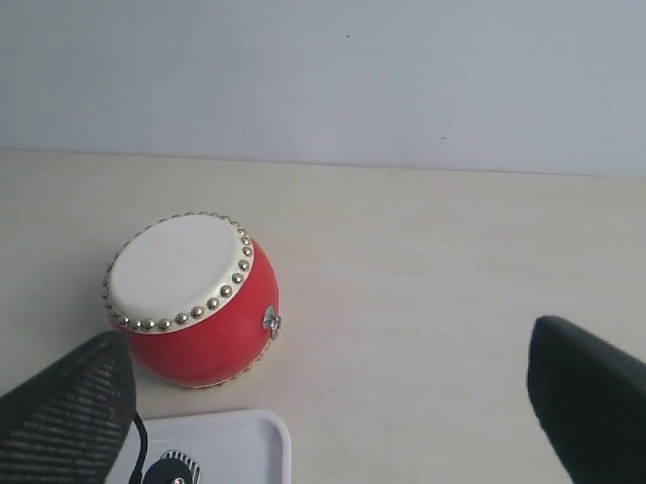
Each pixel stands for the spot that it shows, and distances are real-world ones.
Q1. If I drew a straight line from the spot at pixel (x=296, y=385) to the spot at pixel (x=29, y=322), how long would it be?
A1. Best guess: 0.304 m.

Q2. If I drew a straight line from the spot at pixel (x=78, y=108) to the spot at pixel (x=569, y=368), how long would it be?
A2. Best guess: 0.731 m.

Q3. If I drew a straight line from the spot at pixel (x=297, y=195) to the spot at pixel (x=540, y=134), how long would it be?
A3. Best guess: 0.278 m.

